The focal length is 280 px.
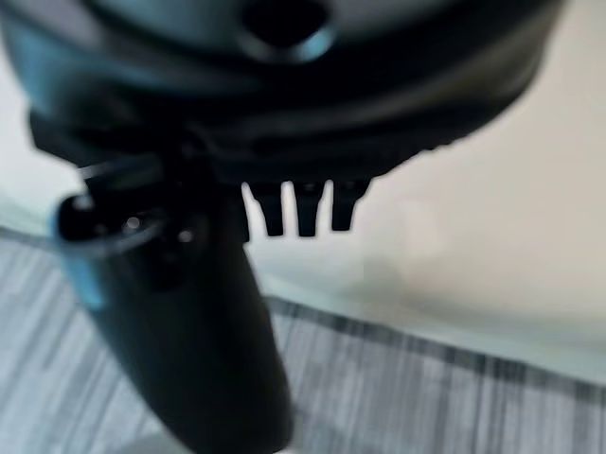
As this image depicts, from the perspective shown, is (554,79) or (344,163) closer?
(344,163)

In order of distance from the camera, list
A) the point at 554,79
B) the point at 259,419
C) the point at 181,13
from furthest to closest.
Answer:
the point at 554,79 > the point at 259,419 > the point at 181,13

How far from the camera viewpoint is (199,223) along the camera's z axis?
6.3 cm

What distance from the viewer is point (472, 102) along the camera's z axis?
52mm

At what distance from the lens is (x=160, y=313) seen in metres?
0.06

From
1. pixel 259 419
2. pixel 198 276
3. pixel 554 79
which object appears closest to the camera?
pixel 198 276

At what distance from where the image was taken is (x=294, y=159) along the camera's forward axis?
0.197 ft

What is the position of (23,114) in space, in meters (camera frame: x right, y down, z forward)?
(-0.373, -0.163, 0.375)

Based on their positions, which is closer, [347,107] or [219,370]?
[347,107]

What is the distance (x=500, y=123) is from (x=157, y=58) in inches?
8.29

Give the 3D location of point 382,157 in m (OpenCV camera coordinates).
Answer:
(0.017, -0.017, 0.061)

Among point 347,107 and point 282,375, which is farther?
point 282,375

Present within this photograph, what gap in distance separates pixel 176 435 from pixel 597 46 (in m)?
0.30

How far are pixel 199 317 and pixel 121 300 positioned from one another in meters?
0.02

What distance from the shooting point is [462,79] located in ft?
0.16

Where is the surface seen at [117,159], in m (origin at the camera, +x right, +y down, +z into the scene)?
(-0.037, -0.015, 0.057)

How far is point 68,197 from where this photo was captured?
6.1 cm

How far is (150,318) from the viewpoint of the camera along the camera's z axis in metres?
0.06

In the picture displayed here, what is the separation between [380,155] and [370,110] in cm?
1.2

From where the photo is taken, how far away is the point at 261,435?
0.308ft

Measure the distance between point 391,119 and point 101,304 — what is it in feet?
0.23

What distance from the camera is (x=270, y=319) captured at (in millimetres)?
93

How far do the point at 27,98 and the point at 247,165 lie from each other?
43mm
